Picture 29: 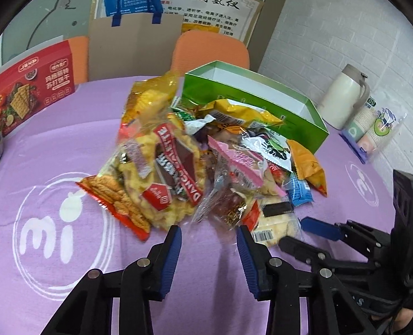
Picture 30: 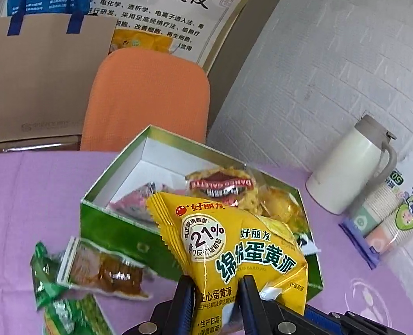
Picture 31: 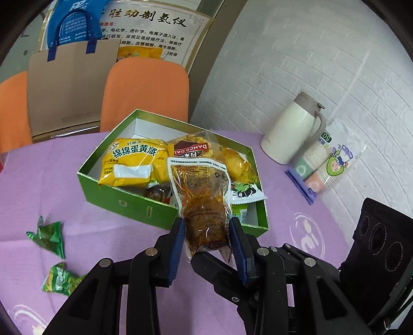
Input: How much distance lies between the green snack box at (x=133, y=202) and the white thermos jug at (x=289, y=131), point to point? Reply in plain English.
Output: About 0.462 m, straight-line.
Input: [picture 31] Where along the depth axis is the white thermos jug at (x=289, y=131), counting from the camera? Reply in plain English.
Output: Its depth is about 0.428 m.
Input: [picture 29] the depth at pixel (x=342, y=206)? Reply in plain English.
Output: Approximately 0.227 m.
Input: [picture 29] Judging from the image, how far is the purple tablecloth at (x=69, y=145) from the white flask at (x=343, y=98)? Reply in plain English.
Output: 0.729 m
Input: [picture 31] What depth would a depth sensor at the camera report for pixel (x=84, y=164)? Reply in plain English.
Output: It's 0.161 m away.
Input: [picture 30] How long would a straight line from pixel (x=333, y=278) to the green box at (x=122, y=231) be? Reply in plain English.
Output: Somewhere around 0.347 m.
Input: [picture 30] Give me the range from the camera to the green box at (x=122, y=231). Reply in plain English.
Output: It's 0.207 m away.
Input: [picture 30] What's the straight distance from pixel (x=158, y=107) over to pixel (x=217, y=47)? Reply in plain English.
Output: Looks like 0.490 m.
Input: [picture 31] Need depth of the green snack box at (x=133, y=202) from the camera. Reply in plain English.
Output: Around 0.176 m.
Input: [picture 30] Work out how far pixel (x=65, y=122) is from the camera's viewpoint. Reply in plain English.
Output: The depth is 0.622 m.
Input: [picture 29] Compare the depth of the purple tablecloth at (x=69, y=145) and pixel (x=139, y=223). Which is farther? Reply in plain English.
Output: I'd go with the purple tablecloth at (x=69, y=145).
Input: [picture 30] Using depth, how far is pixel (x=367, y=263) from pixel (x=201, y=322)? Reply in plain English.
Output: Around 0.503 m, point to point.
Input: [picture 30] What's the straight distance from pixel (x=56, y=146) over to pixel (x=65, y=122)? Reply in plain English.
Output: Straight line: 0.071 m.
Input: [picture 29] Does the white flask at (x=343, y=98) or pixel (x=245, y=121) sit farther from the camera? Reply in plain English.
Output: the white flask at (x=343, y=98)
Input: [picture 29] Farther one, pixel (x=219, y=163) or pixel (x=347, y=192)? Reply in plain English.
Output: Pixel (x=347, y=192) is more distant.
